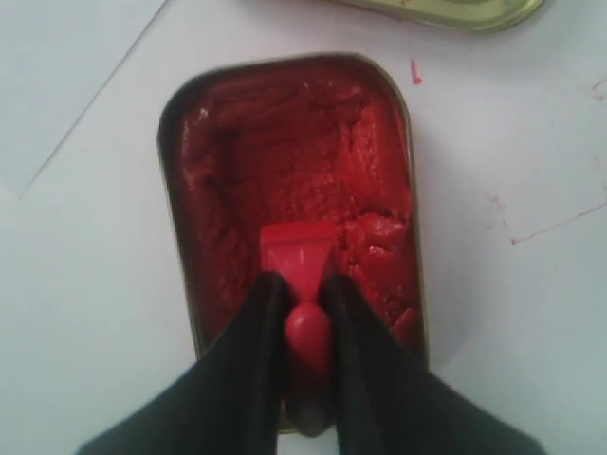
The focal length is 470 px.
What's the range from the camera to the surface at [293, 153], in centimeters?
The surface at [293, 153] sits about 15.9 cm away.
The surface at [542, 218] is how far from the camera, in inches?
Looks like 7.2 in.
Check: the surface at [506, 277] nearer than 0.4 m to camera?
Yes
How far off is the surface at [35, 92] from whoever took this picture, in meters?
About 0.178 m.
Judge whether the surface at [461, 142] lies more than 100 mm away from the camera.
Yes
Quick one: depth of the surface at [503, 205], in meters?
Roughly 0.182 m.
